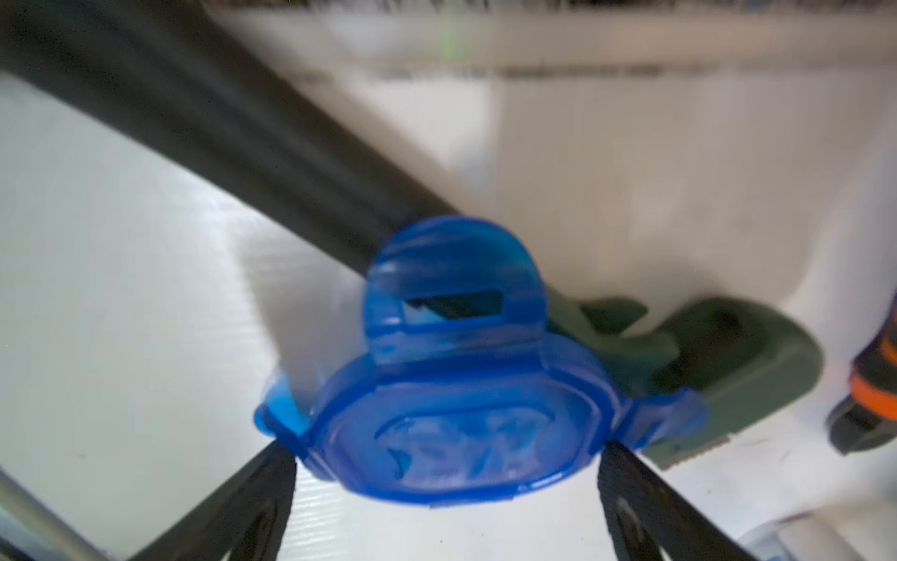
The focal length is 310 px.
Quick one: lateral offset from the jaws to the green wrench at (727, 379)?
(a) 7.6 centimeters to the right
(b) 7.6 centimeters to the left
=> a
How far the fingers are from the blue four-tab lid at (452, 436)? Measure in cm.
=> 1.8 centimeters
